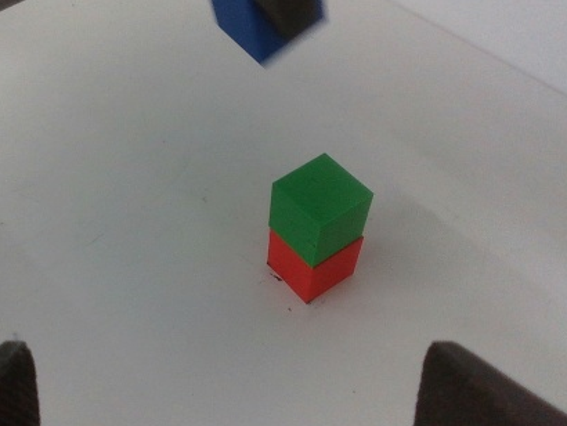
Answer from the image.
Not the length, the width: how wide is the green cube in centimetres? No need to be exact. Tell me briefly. roughly 7 centimetres
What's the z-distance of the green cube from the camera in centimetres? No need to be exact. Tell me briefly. Depth: 42 centimetres.
